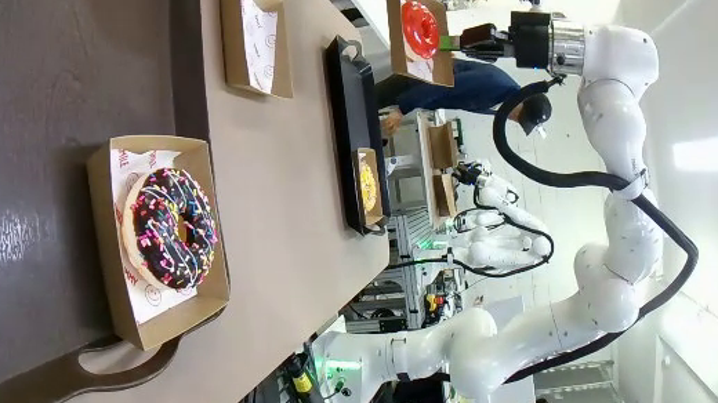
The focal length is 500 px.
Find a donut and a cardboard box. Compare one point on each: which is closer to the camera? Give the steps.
Donut: at (170, 236), depth ~ 33.7 cm
Cardboard box: at (443, 148), depth ~ 277.7 cm
Compare the depths: 33.7 < 277.7
Closer: donut
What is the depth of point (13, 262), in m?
0.23
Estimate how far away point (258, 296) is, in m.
0.56
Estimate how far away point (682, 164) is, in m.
3.13
